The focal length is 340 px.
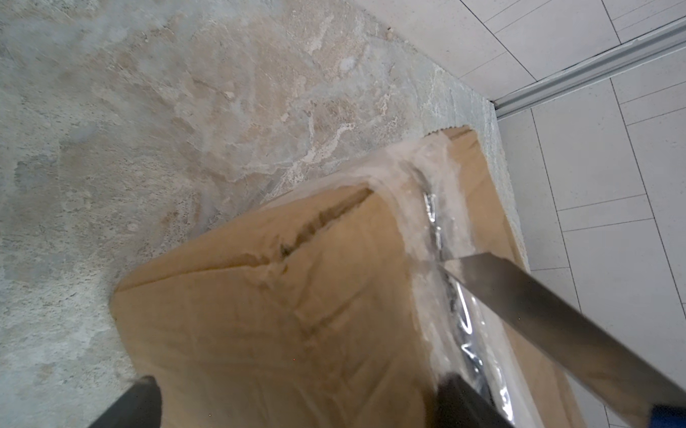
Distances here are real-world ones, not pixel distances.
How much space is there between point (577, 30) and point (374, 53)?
0.369 meters

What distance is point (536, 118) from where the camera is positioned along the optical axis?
73.3 cm

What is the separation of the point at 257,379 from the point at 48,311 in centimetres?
14.2

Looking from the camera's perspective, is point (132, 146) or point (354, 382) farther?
point (132, 146)

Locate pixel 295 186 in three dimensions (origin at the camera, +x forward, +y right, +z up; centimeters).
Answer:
(28.6, -4.3, 2.1)

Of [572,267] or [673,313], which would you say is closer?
[673,313]

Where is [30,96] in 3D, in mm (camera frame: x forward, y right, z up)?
(158, -169, 59)

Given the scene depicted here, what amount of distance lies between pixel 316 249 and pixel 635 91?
77.4 cm

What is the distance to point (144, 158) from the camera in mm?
197

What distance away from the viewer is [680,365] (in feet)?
1.930

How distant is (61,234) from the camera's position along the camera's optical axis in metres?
0.159

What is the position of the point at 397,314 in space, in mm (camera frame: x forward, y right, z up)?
(87, 12, -23)

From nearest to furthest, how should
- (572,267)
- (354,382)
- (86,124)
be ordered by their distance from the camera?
(354,382)
(86,124)
(572,267)

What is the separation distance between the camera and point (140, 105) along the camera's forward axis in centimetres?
20.1

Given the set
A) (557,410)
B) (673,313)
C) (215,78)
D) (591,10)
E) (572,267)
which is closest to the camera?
(557,410)

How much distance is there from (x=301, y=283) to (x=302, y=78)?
11.31 inches

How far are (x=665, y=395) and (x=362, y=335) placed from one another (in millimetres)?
66

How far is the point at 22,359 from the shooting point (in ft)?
0.461

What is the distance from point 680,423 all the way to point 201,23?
0.303m

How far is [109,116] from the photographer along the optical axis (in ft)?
0.609

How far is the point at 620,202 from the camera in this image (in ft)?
2.115

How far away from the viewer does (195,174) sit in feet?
0.724

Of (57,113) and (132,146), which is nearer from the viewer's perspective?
(57,113)
